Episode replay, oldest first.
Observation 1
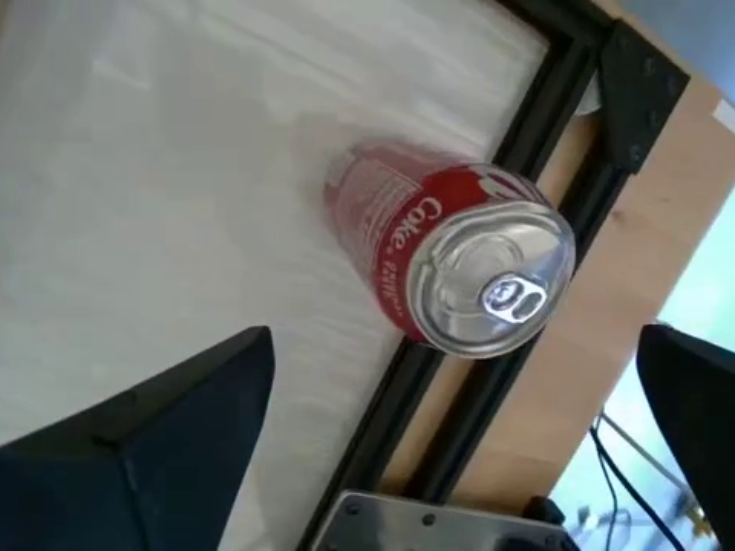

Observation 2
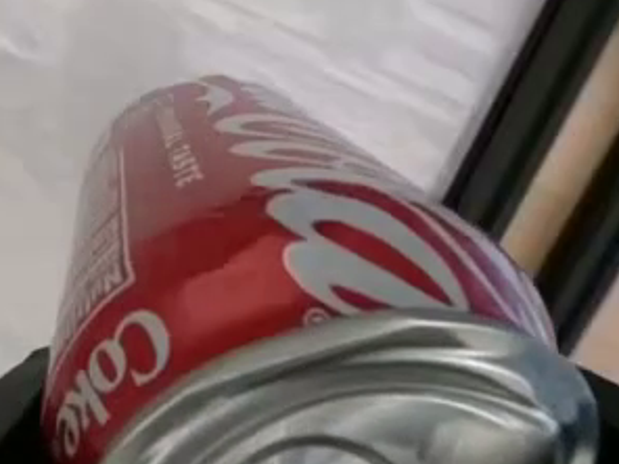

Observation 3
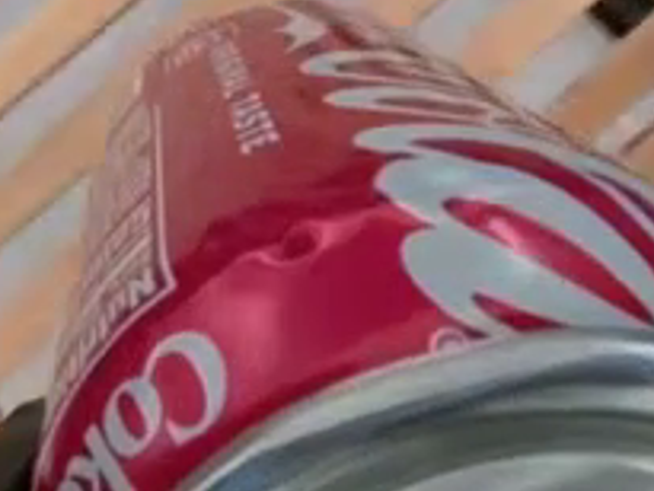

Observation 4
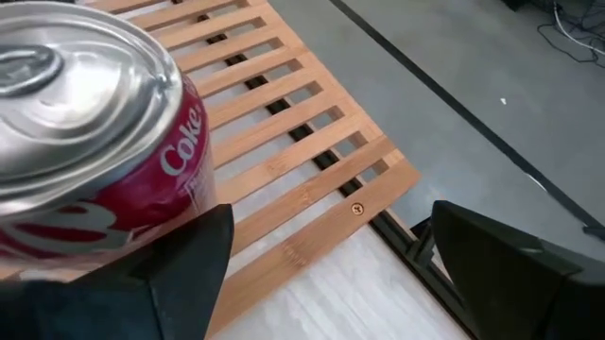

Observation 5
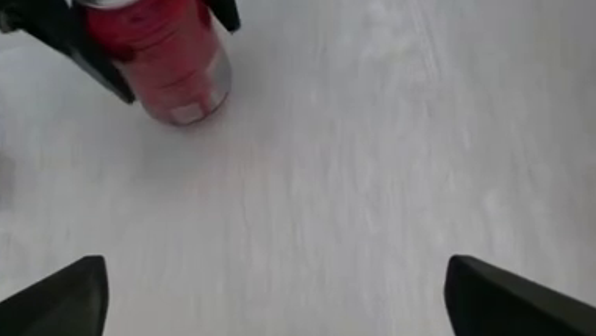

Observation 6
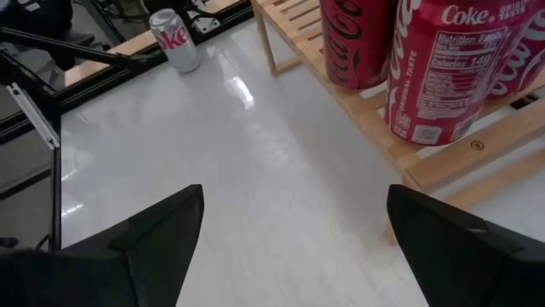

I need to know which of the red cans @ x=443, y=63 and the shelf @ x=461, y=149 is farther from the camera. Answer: The shelf
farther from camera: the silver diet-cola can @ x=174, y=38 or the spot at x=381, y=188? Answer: The silver diet-cola can @ x=174, y=38
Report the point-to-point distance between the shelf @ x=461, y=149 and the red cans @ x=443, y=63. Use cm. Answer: 9.6 centimeters
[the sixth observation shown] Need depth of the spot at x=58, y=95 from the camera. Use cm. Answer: 66.8 centimeters
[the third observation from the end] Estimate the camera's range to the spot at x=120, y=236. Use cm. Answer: 8.4 centimeters
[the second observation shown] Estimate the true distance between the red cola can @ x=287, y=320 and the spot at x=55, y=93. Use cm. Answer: 20.5 centimeters
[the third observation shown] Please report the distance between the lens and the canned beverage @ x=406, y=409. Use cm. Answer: 6.7 centimeters
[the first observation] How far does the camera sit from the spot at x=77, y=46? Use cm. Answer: 21.0 centimeters
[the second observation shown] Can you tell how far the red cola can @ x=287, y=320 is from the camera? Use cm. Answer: 6.7 centimeters
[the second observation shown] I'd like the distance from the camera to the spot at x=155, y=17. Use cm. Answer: 24.4 centimeters
